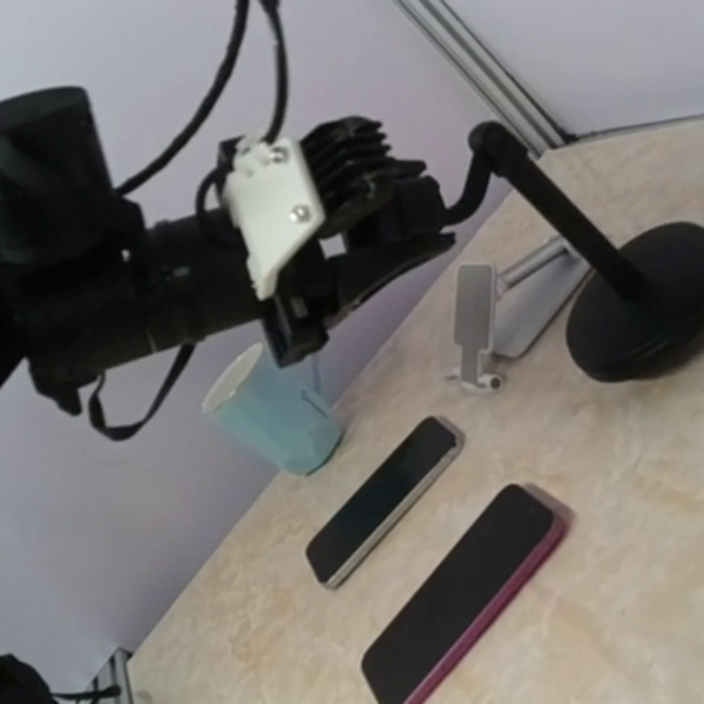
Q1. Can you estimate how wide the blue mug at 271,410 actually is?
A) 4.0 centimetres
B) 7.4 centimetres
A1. B) 7.4 centimetres

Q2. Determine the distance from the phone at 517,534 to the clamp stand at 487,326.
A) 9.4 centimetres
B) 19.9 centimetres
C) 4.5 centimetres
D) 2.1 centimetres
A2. B) 19.9 centimetres

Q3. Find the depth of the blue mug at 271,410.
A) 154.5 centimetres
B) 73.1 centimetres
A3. B) 73.1 centimetres

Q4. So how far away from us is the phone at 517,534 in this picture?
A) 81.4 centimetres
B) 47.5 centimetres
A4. B) 47.5 centimetres

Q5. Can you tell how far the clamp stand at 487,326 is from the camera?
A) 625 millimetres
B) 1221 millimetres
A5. A) 625 millimetres

